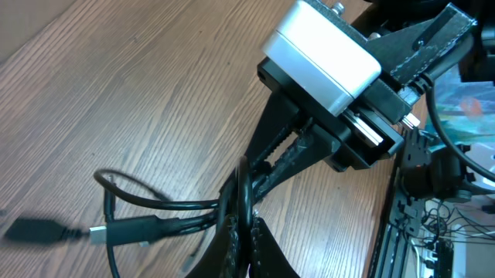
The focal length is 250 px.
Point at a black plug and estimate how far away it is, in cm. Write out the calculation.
Location: (42, 232)
Edges: (45, 245), (47, 219)
Apparent size = √((47 - 45)² + (245 - 219)²) = 26 px
Physical size ≈ 3.5 cm
Depth = focal length · physical size / apparent size = 250 · 3.5 / 26 = 33.7 cm
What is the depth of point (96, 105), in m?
0.438
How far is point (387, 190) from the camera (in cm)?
53.4
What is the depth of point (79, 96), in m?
0.436
